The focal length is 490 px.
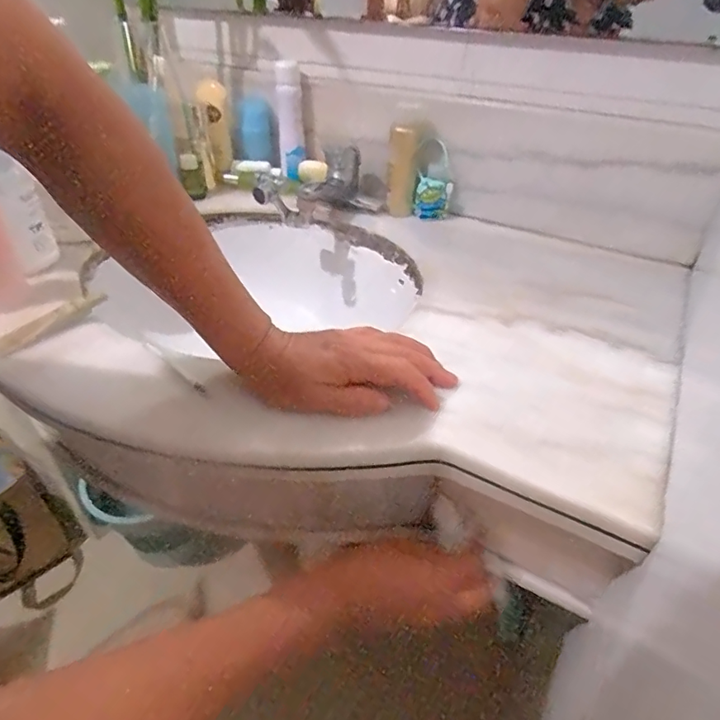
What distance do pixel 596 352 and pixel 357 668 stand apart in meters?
0.369

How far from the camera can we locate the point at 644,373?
431mm

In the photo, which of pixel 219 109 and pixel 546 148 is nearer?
pixel 546 148

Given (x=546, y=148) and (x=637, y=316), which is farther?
(x=546, y=148)

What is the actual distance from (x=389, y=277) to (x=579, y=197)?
0.846 feet

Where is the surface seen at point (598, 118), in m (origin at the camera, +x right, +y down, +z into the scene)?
(0.277, -0.281, 0.573)

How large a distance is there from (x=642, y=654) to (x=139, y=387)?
0.452 metres

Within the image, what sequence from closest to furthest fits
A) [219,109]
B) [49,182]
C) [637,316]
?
1. [49,182]
2. [637,316]
3. [219,109]

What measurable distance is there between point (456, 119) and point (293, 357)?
451mm

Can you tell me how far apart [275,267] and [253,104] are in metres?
0.252

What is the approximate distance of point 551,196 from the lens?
24.96 inches

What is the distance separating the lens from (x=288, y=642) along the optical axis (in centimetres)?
47.8

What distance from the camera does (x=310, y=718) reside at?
1.498 feet

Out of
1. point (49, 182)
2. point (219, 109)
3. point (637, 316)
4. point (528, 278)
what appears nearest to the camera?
point (49, 182)

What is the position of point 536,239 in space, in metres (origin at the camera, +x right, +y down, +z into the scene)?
(0.235, -0.161, 0.656)

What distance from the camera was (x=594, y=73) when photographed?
1.797ft

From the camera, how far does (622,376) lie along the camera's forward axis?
0.428 meters

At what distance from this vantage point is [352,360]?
37.0 centimetres

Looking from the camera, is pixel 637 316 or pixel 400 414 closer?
pixel 400 414

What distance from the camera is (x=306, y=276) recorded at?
29.86 inches

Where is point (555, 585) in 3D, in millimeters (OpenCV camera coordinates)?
(164, 190, 414)

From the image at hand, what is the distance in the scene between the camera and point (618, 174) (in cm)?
59.1

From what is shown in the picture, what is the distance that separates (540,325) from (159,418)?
362 millimetres
